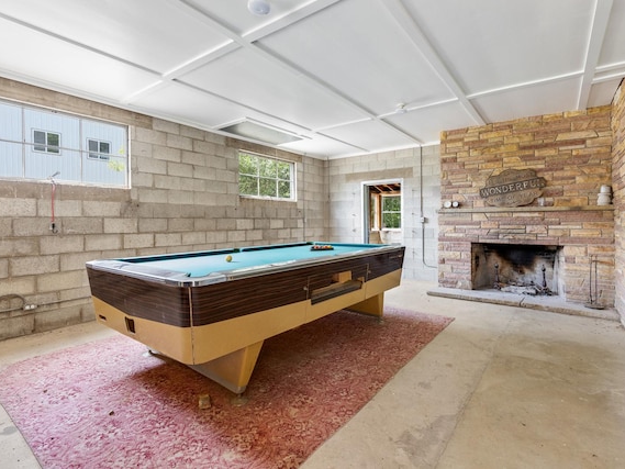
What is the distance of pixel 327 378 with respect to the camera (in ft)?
7.23

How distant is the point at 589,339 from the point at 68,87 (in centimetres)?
568

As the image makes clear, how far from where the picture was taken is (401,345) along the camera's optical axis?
274 cm

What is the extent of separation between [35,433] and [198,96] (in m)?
3.12

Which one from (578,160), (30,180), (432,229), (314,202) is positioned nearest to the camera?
(30,180)

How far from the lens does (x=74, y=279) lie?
3.44 meters

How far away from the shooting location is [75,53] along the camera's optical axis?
8.52 ft

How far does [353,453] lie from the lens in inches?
58.2

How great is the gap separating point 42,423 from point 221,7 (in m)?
2.69

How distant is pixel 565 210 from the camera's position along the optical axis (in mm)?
3803

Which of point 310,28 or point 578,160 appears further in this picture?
point 578,160

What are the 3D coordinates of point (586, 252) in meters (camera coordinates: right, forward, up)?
(3.44, 3.74, -0.22)

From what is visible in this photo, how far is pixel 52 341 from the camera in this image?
3024mm

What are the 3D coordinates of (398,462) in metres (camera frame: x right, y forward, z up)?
(0.40, 1.41, -1.05)

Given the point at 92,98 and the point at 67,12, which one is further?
the point at 92,98

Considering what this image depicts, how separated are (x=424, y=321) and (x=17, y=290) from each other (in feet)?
13.6

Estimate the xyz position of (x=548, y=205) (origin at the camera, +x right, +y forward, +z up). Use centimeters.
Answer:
(317, 401, 38)

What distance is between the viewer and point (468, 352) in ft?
8.52

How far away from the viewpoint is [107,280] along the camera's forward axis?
6.94ft

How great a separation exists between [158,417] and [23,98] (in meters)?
3.32

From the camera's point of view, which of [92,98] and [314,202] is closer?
[92,98]

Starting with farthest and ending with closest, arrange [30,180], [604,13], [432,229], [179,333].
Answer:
[432,229] → [30,180] → [604,13] → [179,333]

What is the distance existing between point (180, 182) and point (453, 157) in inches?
159
